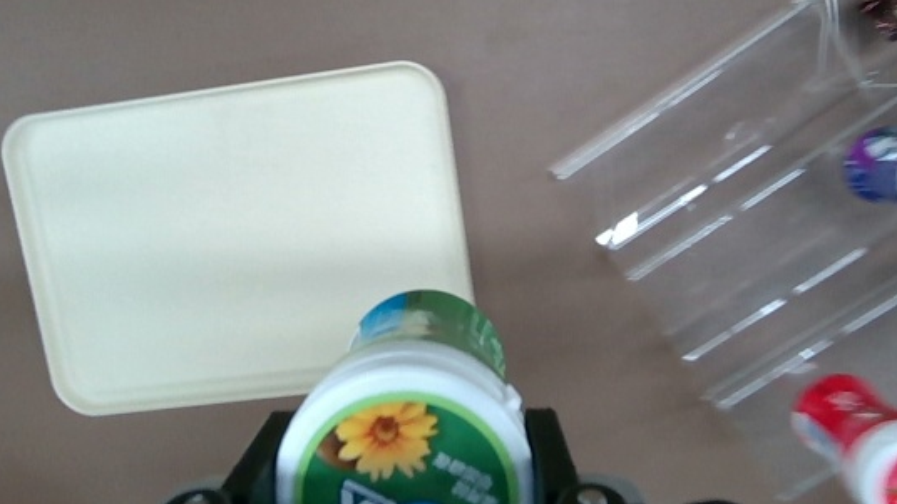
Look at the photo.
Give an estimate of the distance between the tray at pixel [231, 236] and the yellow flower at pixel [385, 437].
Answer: About 46.0 cm.
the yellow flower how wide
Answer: About 1.7 cm.
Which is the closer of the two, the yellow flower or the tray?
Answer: The yellow flower.
